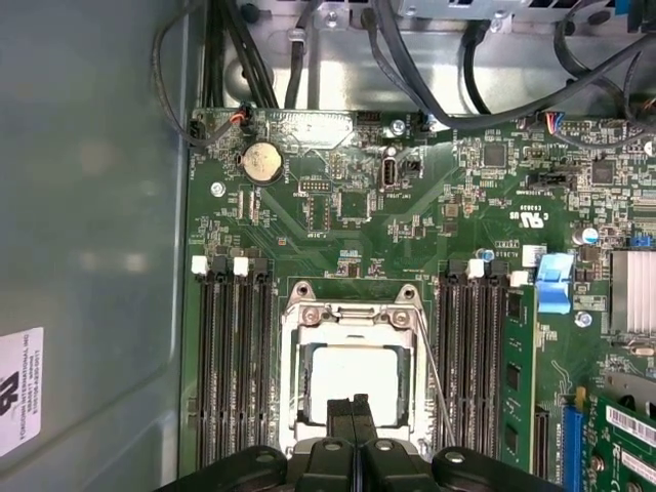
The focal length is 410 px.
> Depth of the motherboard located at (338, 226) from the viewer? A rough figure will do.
21 centimeters
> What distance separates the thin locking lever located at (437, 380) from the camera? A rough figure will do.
21 centimeters
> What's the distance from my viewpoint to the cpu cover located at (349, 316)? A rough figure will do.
21 centimeters
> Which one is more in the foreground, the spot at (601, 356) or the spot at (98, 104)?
the spot at (98, 104)
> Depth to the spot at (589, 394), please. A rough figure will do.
20 centimeters
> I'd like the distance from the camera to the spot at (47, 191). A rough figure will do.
11 centimeters
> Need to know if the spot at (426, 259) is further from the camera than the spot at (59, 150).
yes
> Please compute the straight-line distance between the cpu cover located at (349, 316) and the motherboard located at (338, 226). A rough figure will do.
5 centimeters
